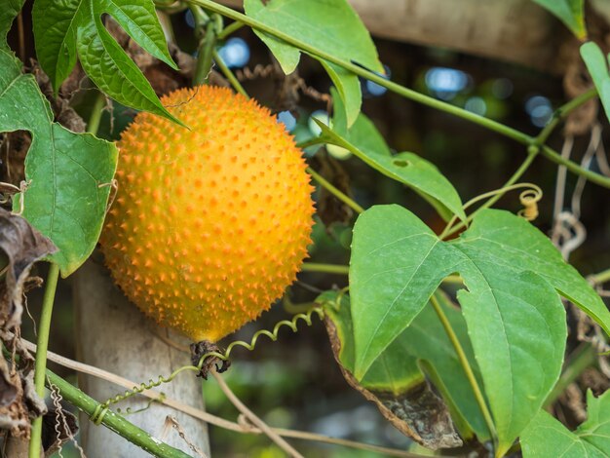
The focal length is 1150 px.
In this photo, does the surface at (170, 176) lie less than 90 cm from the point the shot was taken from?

Yes.

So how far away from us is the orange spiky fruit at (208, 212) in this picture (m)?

0.554 m.

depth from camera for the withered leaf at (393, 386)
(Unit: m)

Close to 0.638 m.

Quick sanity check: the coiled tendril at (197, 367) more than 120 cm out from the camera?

No.

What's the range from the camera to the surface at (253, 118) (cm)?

I'd estimate 59.6 cm.

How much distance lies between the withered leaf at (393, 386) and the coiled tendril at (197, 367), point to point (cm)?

Close to 11.9 cm.

